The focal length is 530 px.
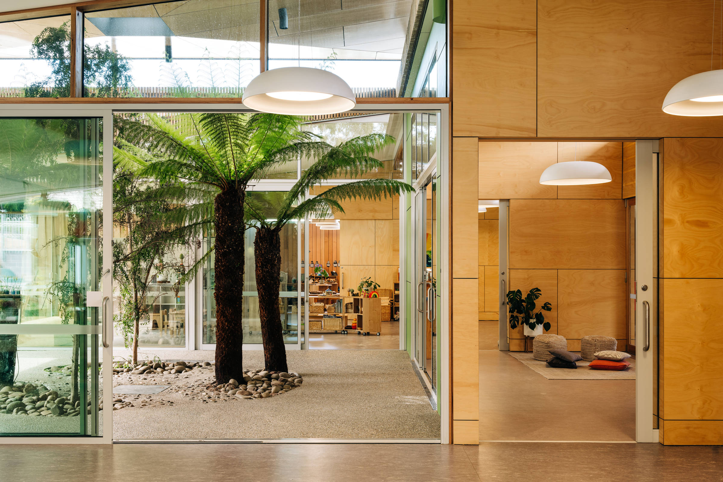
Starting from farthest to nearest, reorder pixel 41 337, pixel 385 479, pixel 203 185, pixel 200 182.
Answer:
pixel 203 185 > pixel 200 182 > pixel 41 337 > pixel 385 479

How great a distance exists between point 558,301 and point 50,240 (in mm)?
5995

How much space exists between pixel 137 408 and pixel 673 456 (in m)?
4.17

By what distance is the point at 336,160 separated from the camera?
17.8ft

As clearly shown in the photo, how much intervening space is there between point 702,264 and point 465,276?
5.29 feet

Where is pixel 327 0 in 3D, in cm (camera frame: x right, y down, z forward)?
(-24, -170, 373)

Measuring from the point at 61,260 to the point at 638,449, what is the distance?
13.3 feet

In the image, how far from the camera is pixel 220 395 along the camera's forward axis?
16.6 ft

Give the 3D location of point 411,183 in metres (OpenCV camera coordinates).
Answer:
(0.65, -0.75, 6.93)

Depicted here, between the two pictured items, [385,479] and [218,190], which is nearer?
[385,479]

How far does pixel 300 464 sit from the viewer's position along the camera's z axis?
125 inches

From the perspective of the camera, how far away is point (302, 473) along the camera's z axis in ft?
9.96

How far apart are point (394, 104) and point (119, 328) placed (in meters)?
5.71

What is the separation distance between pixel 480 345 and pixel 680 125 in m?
4.83

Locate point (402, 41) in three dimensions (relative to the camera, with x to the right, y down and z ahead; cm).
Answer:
(30, -147, 388)

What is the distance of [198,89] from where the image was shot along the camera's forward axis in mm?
3639

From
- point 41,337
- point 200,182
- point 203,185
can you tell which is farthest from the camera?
point 203,185

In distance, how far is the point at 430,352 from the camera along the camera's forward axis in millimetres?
5594

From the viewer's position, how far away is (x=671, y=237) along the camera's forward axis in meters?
3.57

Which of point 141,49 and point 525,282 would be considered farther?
point 525,282

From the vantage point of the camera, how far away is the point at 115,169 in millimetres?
5750

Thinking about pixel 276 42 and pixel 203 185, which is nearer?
pixel 276 42

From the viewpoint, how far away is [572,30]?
358 centimetres
